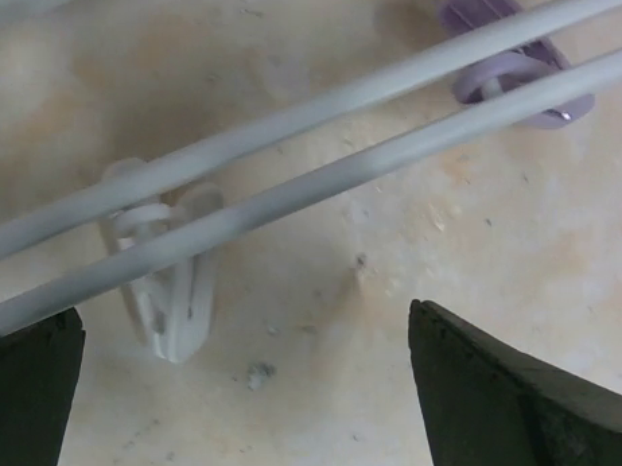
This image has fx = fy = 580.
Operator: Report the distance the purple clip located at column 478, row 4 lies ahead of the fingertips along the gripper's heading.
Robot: 2.5 inches or so.
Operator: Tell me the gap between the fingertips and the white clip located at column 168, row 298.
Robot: 0.8 inches away.
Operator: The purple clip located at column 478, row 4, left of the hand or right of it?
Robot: Right, judging by the image.
